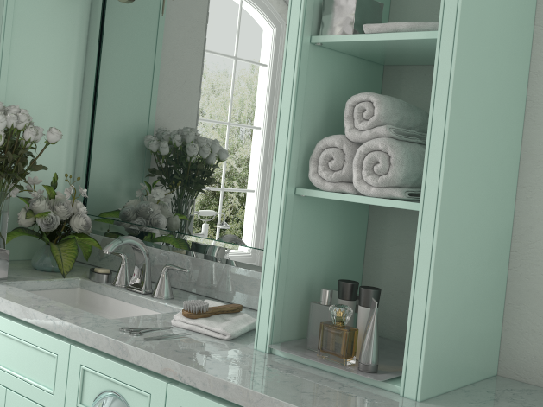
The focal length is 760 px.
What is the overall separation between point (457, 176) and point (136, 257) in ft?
4.39

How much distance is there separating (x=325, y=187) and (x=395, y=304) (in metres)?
0.52

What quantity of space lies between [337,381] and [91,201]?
1.71 meters

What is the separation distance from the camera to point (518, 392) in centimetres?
201

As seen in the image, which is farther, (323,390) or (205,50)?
(205,50)

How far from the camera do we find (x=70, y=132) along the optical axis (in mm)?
3282

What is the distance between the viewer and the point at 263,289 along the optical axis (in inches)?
82.9

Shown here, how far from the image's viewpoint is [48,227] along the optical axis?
2879 mm

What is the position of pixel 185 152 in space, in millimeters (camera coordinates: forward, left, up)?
(2918, 332, 196)

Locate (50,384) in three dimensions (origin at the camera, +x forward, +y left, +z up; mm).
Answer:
(2242, 653, -536)

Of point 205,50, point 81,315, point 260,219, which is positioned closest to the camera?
point 81,315

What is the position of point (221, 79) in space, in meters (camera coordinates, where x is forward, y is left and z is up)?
(2.81, 0.19, 0.46)

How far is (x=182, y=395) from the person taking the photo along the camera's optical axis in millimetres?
1895

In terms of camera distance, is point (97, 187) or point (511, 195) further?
point (97, 187)

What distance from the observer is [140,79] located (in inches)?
122

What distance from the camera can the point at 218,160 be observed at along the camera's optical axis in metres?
2.81

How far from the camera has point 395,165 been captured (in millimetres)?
1925

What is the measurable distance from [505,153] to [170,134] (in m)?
1.37

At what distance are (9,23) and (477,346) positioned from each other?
2139 mm

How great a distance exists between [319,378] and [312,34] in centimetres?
91

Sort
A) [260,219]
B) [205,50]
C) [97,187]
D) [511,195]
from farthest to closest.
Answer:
1. [97,187]
2. [205,50]
3. [260,219]
4. [511,195]

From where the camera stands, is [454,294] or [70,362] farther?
[70,362]

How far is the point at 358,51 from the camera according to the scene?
7.08 feet
